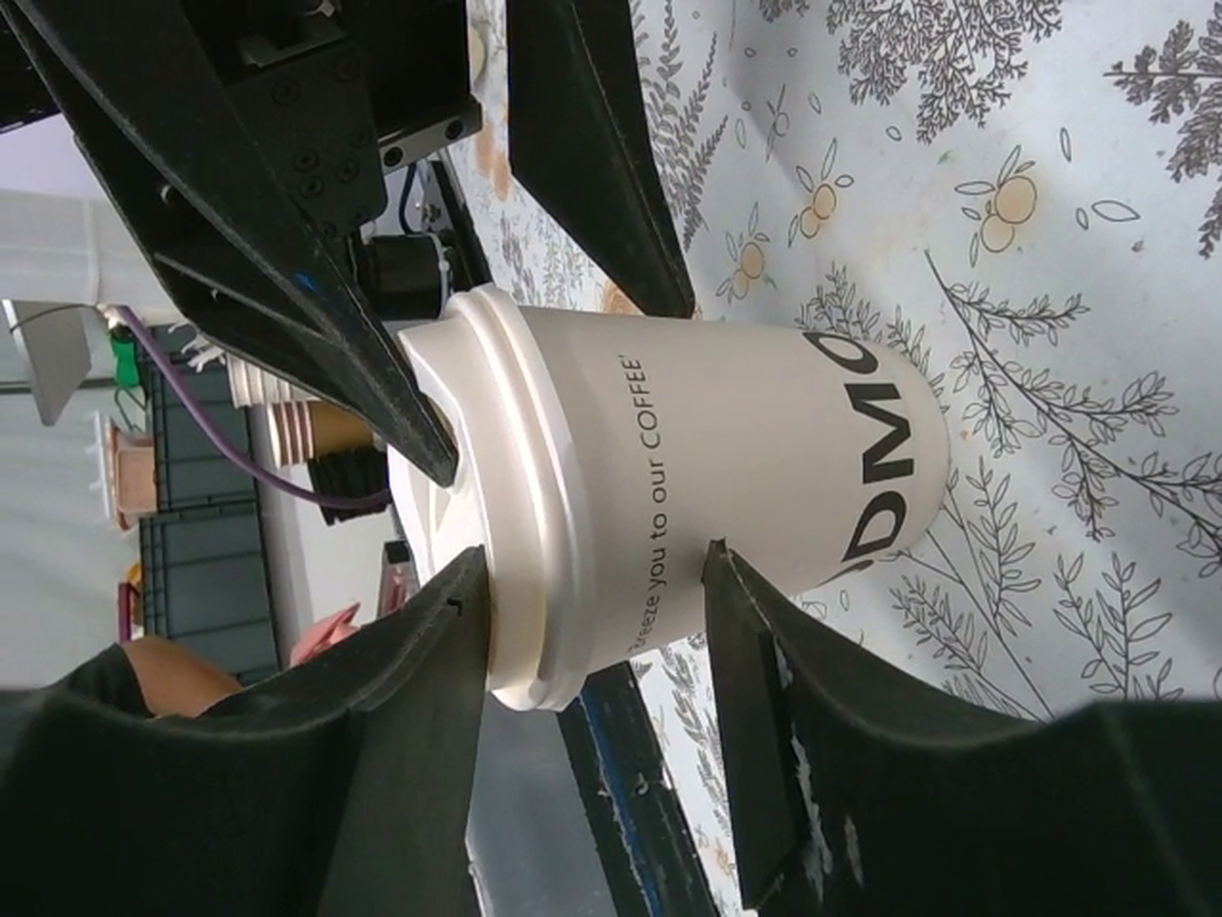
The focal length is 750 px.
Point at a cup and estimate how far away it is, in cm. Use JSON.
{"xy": [625, 440], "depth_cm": 13.5}
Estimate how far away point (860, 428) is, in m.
0.168
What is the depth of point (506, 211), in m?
0.452
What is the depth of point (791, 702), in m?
0.081
